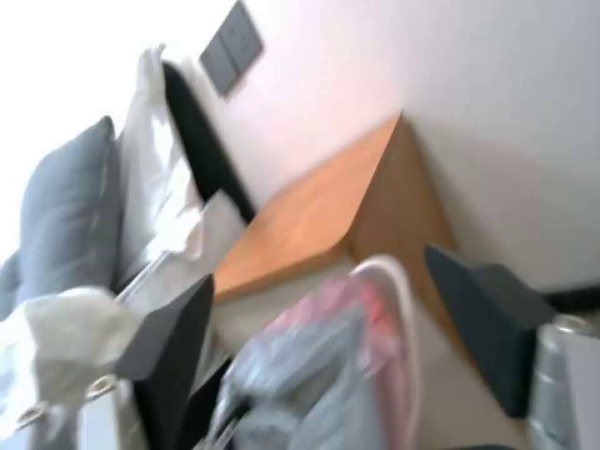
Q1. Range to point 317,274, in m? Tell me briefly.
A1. Point 317,274 appears at a camera distance of 0.411 metres.

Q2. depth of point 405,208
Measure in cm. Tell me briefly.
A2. From where the picture was taken, point 405,208 is about 50.5 centimetres away.

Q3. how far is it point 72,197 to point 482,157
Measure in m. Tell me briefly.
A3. Point 72,197 and point 482,157 sit about 0.852 metres from each other.

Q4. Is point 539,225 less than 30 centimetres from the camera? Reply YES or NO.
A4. NO

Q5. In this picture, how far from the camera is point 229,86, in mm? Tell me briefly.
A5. The z-distance from the camera to point 229,86 is 760 millimetres.

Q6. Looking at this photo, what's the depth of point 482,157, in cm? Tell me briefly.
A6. The camera is separated from point 482,157 by 56.4 centimetres.

